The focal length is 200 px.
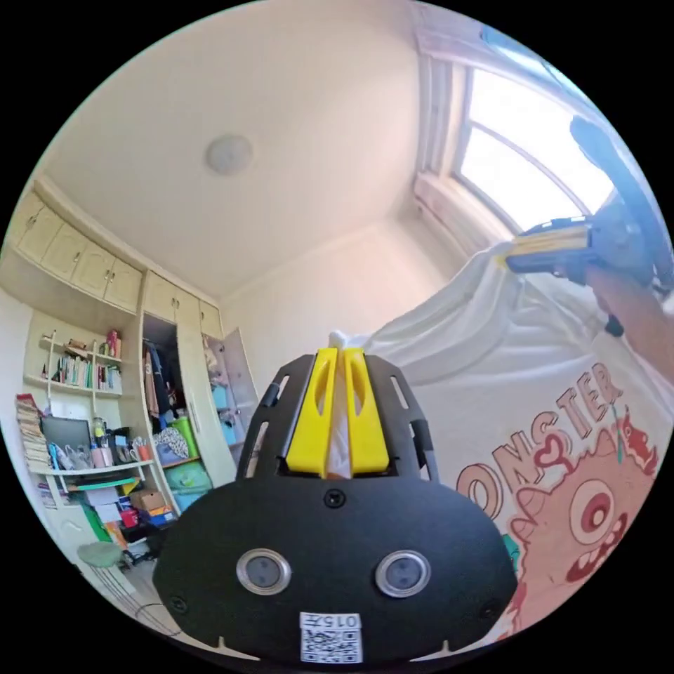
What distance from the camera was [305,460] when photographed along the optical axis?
0.198ft

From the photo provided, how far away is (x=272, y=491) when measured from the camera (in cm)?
4.6

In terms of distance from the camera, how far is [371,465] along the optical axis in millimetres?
60
